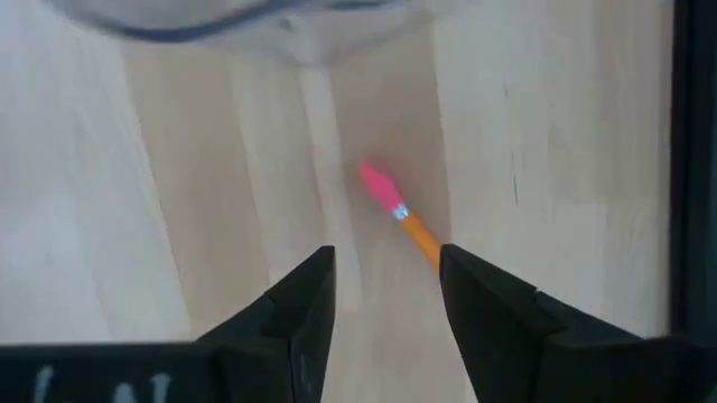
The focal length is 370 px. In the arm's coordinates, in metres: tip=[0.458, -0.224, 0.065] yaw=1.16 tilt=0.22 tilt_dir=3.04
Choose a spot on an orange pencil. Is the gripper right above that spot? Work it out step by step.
Orange pencil: pixel (376, 180)
Spot straight below the gripper: (388, 216)
Gap right in the picture ≈ -0.006 m
Gap up in the picture ≈ 0.017 m
Picture right, in the arm's axes = (cos(yaw), sin(yaw)) = (cos(1.16), sin(1.16)) = (0.399, 0.917)
Picture up, in the arm's axes = (-sin(yaw), cos(yaw)) = (-0.917, 0.399)
Move = gap right * picture right + gap up * picture up = -0.006 * (0.399, 0.917) + 0.017 * (-0.917, 0.399) = (-0.018, 0.001) m
Target = tip + move = (0.458, -0.224) + (-0.018, 0.001) = (0.440, -0.223) m
Length of the move = sqrt((-0.018)^2 + 0.001^2) = 0.018 m
Lined up (within 0.02 m)? 0.018 < 0.02, so yes
